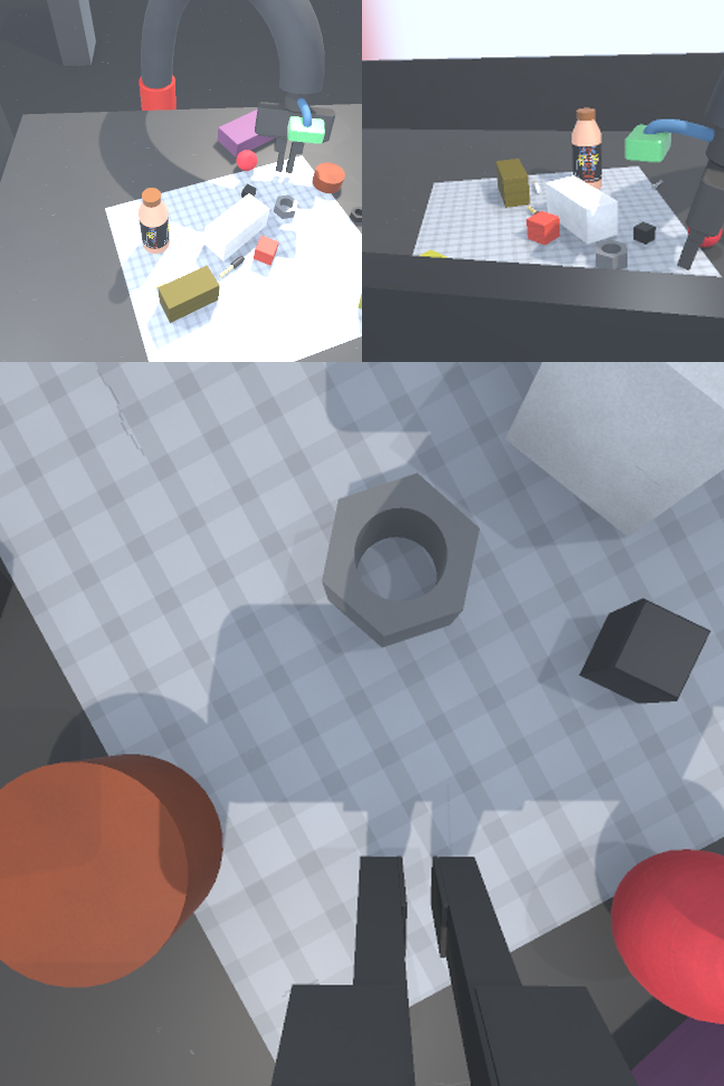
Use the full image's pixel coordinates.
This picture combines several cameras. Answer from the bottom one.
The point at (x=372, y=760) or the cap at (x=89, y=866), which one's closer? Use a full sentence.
Measured from the camera, the closer of the cap at (x=89, y=866) and the point at (x=372, y=760) is the cap at (x=89, y=866).
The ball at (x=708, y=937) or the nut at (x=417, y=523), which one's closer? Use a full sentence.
Measured from the camera, the closer of the nut at (x=417, y=523) and the ball at (x=708, y=937) is the ball.
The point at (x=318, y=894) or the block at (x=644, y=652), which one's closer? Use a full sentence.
Measured from the camera, the closer of the block at (x=644, y=652) and the point at (x=318, y=894) is the block at (x=644, y=652).
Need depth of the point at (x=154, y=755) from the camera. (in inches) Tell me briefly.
The point at (x=154, y=755) sits 5.9 inches from the camera.
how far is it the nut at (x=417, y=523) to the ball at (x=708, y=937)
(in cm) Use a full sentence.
In the real scene, the nut at (x=417, y=523) and the ball at (x=708, y=937) are separated by 12.6 centimeters, point to point.
